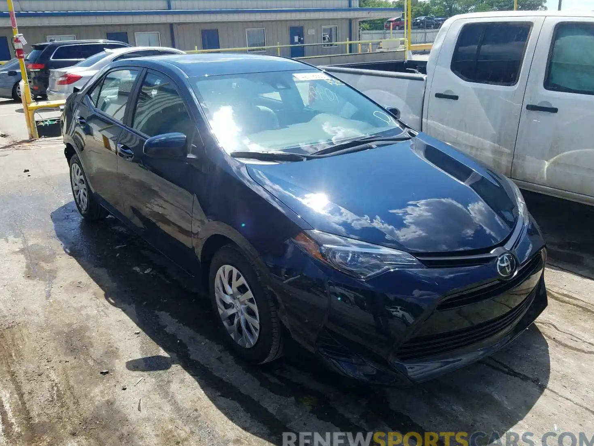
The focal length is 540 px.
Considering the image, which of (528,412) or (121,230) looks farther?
(121,230)

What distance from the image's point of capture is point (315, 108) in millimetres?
4079

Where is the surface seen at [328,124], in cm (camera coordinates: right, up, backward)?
(23, 72, -395)

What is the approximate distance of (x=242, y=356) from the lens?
326 cm

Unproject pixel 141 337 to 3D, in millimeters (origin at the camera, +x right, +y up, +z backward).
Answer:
(-1055, -774, -3660)

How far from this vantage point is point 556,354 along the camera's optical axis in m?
3.32

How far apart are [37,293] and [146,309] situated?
1.02 metres

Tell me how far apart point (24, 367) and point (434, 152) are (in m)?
3.03

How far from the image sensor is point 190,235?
356 centimetres

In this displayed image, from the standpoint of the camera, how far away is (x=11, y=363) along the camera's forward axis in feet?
11.2

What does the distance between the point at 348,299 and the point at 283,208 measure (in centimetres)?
62

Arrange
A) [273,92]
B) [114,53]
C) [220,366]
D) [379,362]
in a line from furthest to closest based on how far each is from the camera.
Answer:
[114,53] > [273,92] > [220,366] > [379,362]

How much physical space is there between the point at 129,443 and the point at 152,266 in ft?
7.14

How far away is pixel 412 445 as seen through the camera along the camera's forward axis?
8.73 feet

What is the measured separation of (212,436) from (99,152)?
3.03 metres

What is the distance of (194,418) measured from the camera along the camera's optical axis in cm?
288

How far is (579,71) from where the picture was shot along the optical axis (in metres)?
4.60

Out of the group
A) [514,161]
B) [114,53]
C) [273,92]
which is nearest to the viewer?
[273,92]

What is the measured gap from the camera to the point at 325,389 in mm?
3078

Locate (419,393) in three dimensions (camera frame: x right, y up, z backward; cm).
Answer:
(68, -95, -303)

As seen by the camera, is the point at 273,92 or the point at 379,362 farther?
the point at 273,92

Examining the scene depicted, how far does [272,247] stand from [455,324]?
101 centimetres
